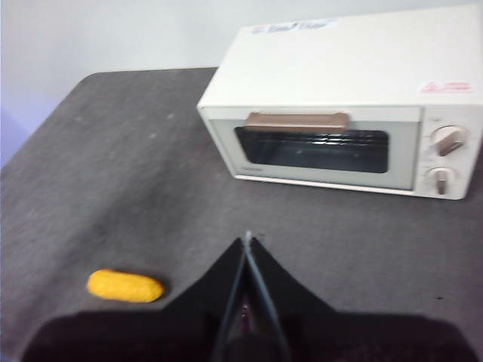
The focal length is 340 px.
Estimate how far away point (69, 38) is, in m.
1.003
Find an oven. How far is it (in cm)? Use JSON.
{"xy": [343, 102], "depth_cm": 41.4}
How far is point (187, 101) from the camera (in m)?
0.861
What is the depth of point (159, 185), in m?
0.703
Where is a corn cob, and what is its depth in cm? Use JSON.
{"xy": [124, 285], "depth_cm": 52.9}
